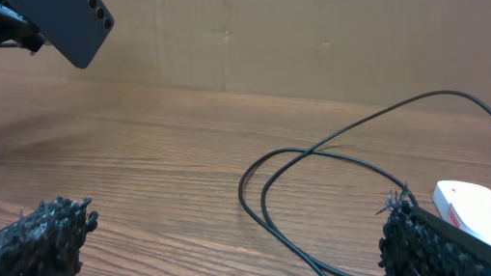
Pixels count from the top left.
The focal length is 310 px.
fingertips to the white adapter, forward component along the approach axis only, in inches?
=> Approx. 5.9 in
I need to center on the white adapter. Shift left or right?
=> Right
